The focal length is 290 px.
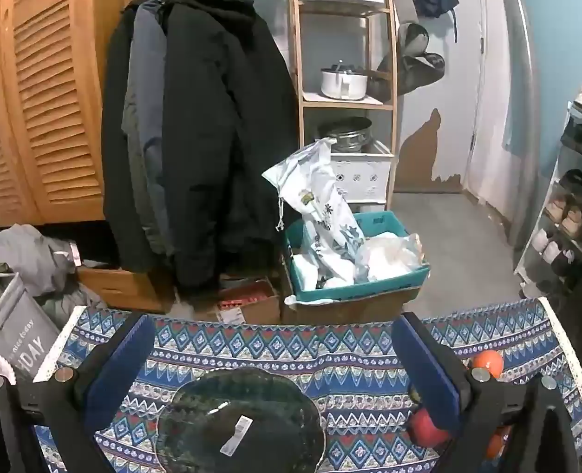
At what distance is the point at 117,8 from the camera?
1.521 ft

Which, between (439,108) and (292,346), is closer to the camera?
(292,346)

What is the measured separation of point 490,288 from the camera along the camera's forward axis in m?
1.06

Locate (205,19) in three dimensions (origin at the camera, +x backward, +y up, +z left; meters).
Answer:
(-0.470, 0.475, 0.179)

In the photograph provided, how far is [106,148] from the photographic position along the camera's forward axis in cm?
54.8

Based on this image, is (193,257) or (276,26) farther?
(276,26)

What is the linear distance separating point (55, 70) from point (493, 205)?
226.5cm

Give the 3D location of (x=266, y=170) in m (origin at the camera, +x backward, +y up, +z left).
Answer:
(-0.653, 0.155, 0.057)

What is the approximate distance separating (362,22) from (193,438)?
128.0cm

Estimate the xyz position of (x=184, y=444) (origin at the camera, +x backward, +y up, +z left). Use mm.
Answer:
(-327, -320, 155)

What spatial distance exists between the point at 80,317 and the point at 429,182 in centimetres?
198.8

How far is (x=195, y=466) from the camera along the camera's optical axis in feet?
0.99

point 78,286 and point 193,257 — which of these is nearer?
point 193,257

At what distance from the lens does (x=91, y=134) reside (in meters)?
0.56

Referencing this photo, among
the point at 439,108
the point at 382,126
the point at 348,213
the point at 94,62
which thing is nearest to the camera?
the point at 94,62

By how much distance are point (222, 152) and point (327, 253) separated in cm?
34.6

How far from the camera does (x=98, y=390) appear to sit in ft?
0.20

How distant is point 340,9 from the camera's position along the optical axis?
69.2 centimetres

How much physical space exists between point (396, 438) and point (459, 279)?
99.5cm

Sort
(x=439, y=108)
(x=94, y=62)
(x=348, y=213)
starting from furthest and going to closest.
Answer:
(x=439, y=108) > (x=348, y=213) > (x=94, y=62)

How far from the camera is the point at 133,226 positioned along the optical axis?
635 mm

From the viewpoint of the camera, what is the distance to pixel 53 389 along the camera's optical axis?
5.0 cm

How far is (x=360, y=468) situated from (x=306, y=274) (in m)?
0.48
